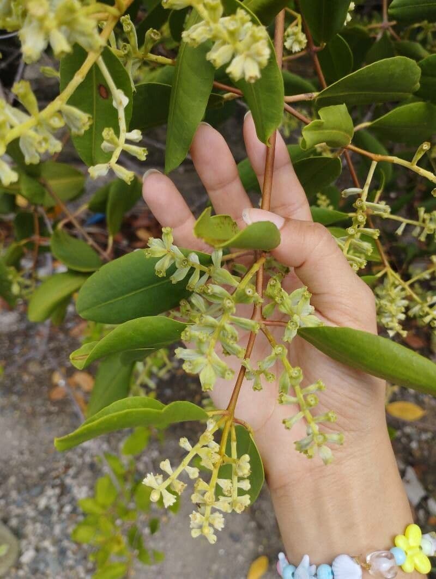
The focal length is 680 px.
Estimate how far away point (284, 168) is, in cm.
37.6
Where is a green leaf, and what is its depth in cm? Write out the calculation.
Position in the image: (185, 98)
Endpoints: (174, 168), (196, 12)
Apparent span = √((196 − 174)² + (168 − 12)²) = 158 px
True span ≈ 7.2 cm
Distance from the camera = focal length × true span ÷ apparent span = 680 × 7.2 ÷ 158 = 31.0 cm
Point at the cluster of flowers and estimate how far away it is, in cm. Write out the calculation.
Position in the image: (203, 489)
Endpoints: (197, 536), (213, 420)
Apparent span = √((213 − 197)² + (536 − 420)²) = 117 px
True span ≈ 5.0 cm
Distance from the camera = focal length × true span ÷ apparent span = 680 × 5.0 ÷ 117 = 29.1 cm
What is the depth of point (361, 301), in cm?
38.0
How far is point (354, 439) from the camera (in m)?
0.426
